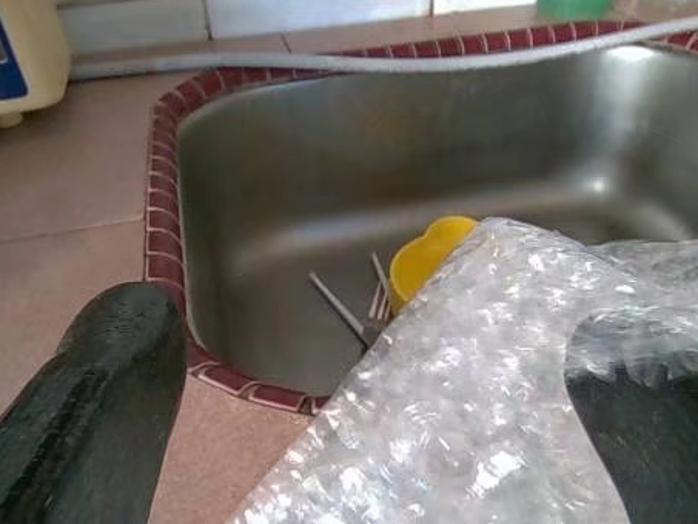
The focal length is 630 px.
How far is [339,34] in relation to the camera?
0.52 metres

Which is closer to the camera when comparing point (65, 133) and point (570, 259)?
point (570, 259)

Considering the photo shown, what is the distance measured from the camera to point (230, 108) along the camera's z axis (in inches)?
17.48

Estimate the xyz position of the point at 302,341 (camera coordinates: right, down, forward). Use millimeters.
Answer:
(-34, 58, 450)

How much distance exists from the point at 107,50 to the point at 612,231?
44.1 centimetres

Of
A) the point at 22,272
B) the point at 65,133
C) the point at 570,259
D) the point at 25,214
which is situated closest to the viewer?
the point at 570,259

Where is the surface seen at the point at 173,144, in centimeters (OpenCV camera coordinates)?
(-10.8, -7.2, 38.7)

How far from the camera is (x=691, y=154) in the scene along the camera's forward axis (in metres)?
0.49

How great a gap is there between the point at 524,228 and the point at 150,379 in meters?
0.10

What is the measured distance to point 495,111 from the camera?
507 mm

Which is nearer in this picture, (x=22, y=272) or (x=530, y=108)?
(x=22, y=272)

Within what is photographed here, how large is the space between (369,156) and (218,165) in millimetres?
125

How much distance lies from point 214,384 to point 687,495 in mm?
168

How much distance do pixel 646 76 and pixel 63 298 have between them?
458 mm

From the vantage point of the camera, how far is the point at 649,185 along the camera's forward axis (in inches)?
20.64

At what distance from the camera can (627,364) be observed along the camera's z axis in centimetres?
8.6

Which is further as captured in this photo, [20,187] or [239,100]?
[239,100]

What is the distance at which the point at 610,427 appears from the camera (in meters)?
0.09

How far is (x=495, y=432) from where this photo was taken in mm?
114

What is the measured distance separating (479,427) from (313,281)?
385 mm

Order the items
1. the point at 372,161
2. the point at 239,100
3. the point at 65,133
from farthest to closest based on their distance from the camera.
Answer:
the point at 372,161, the point at 239,100, the point at 65,133

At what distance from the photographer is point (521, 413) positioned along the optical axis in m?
0.12

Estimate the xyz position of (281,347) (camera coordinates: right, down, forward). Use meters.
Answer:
(-0.049, 0.062, 0.444)
